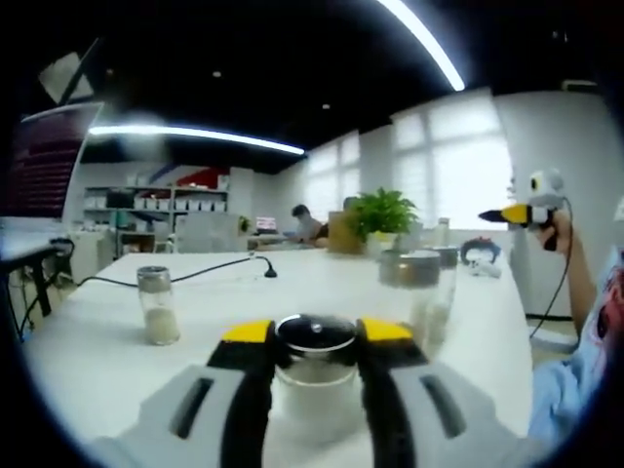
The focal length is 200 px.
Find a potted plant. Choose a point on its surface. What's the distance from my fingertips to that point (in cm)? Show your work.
Where the fingertips would meet: at (312, 309), depth: about 12.4 cm
Potted plant: at (384, 214), depth: about 96.0 cm
Forward = object depth - fingertip depth = 96.0 - 12.4 = 83.6 cm
Right of the fingertips: about 33.6 cm
Down from the fingertips: about -13.4 cm
Straight-line distance = sqrt(forward^2 + right^2 + down^2) = sqrt(83.6^2 + 33.6^2 + (-13.4)^2) = 91.1 cm
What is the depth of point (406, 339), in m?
0.076
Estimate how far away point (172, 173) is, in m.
4.059
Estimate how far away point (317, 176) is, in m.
4.254
